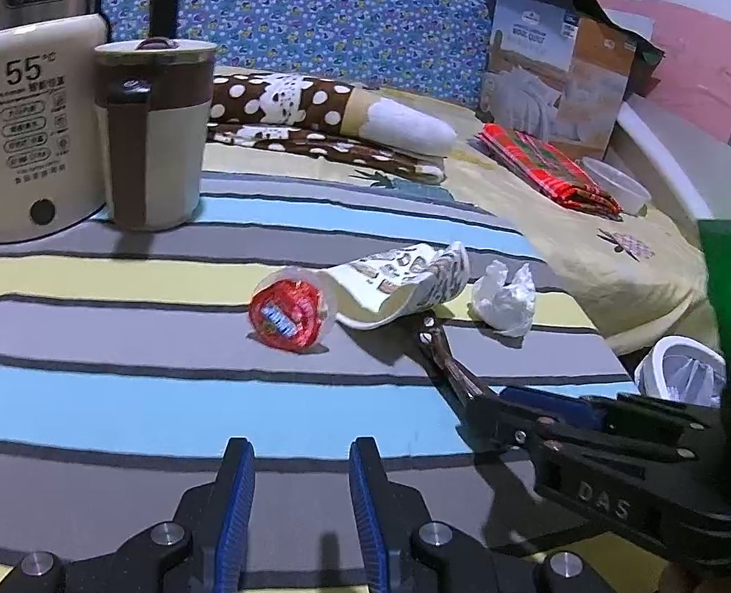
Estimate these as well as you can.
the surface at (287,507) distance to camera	16 centimetres
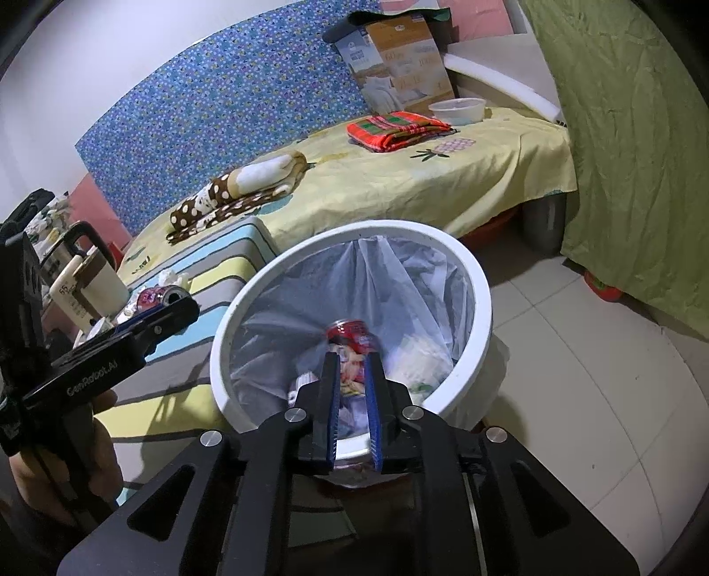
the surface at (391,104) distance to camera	97 centimetres
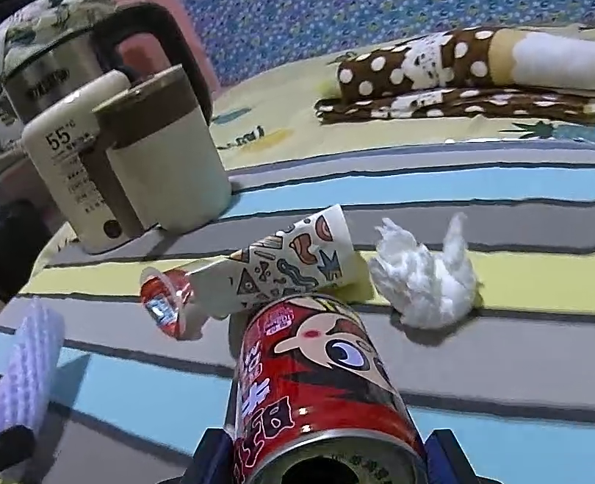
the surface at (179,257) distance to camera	36 centimetres
